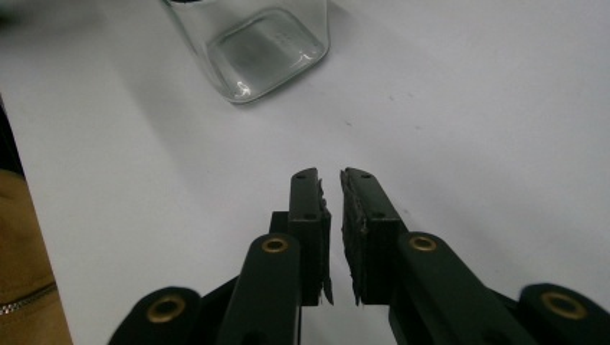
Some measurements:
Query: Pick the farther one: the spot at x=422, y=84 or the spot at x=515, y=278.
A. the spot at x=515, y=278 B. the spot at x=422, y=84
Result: B
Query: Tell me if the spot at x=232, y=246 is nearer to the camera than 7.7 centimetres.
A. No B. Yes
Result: A
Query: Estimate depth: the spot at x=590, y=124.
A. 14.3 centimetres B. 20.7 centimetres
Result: A
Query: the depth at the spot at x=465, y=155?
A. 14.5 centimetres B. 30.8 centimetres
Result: A
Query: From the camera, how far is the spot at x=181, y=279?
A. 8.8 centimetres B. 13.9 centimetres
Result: B
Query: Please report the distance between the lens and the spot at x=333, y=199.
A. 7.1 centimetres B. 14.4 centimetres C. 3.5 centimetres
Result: B
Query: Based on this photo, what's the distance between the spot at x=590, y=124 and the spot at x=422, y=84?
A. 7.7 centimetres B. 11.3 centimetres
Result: A
